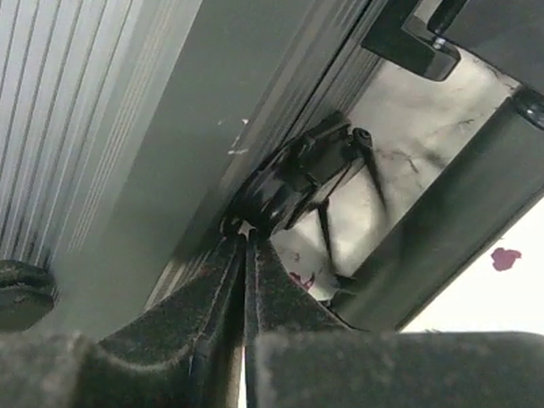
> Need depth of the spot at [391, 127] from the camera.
about 173 millimetres
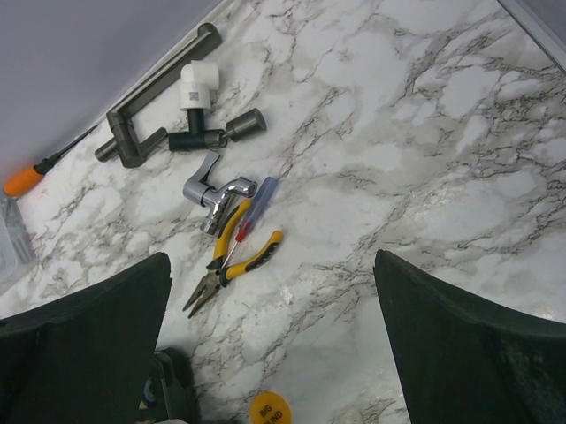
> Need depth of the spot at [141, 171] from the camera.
about 477 millimetres
